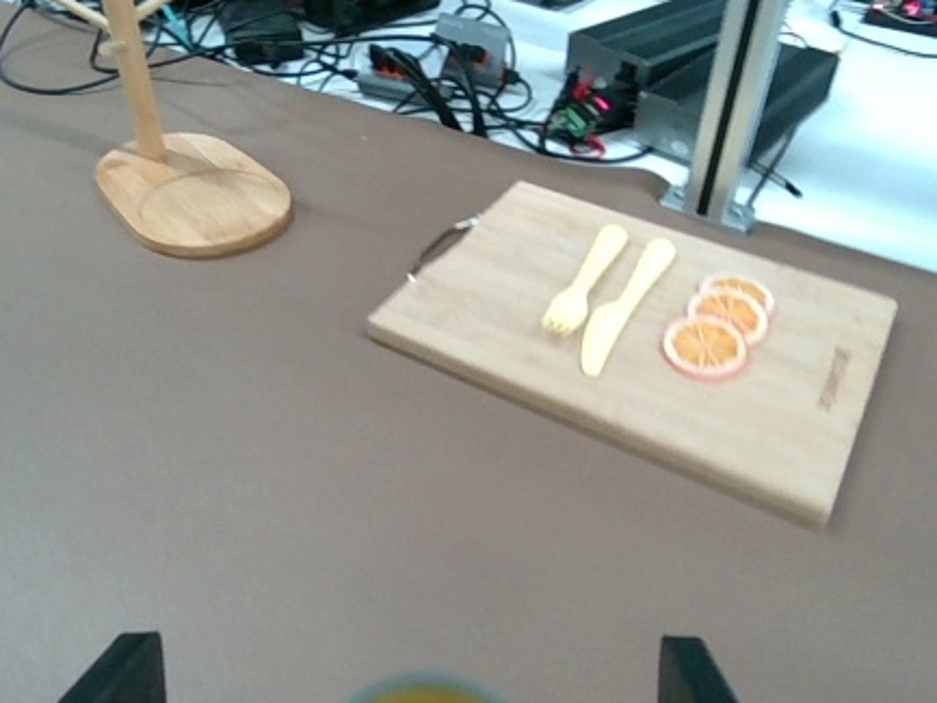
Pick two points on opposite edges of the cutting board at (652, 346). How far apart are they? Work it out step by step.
Actual size ≈ 32.7 cm
Edge pixels: (421, 271), (861, 415)
Size in pixels = sqrt((861 - 421)^2 + (415 - 271)^2) = 463 px
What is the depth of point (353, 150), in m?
0.83
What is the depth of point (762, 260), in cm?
67.6
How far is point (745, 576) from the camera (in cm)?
47.1
